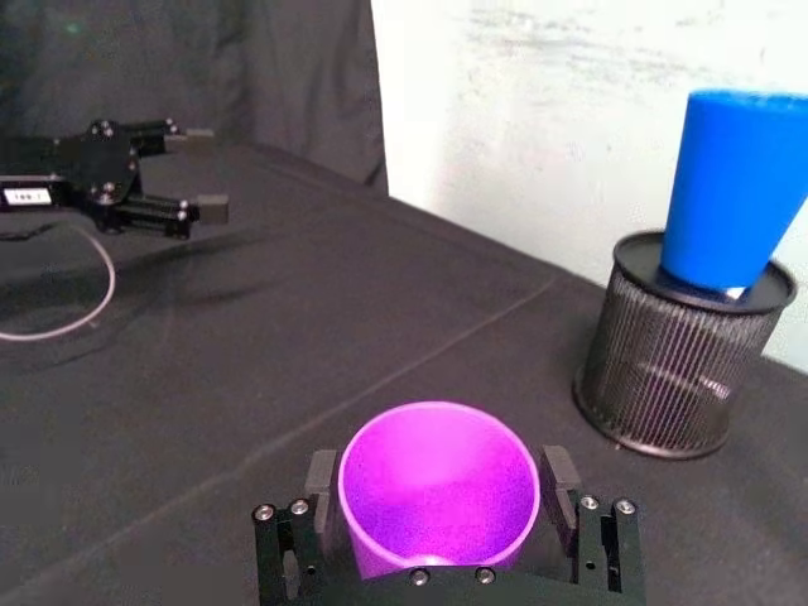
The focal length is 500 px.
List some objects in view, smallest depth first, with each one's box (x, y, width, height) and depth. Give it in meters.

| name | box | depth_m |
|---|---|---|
| blue cup | [662, 90, 146, 200] | 0.205 |
| black mesh trash can | [573, 232, 224, 226] | 0.247 |

